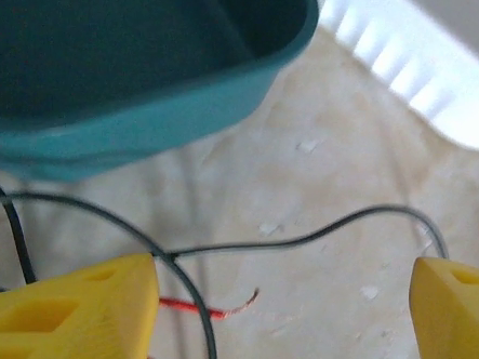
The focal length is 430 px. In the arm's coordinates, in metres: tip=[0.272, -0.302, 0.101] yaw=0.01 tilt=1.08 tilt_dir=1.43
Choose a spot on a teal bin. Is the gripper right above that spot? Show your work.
Teal bin: at (159, 108)
Where the gripper would land: (219, 337)
Offset right in the picture ≈ -0.035 m
Offset up in the picture ≈ 0.062 m
Picture right, in the arm's axes = (cos(yaw), sin(yaw)) = (cos(0.01), sin(0.01)) = (1.000, 0.010)
Picture up, in the arm's axes = (-sin(yaw), cos(yaw)) = (-0.010, 1.000)
Move = offset right * picture right + offset up * picture up = -0.035 * (1.000, 0.010) + 0.062 * (-0.010, 1.000) = (-0.036, 0.062) m
Goal = tip + move = (0.272, -0.302) + (-0.036, 0.062) = (0.236, -0.240) m
Distance to move = sqrt((-0.036)^2 + 0.062^2) = 0.072 m
Lined up (within 0.02 m)? 0.072 >= 0.02, so no
